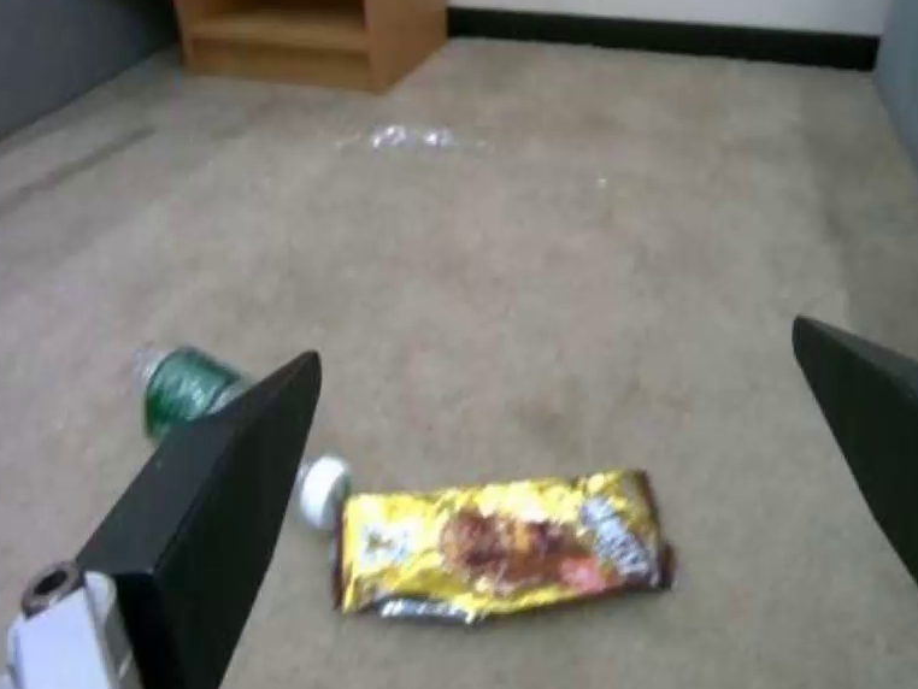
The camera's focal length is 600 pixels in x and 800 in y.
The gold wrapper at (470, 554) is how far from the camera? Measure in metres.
0.358 m
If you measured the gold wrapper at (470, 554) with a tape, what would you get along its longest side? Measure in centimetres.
19.6 cm
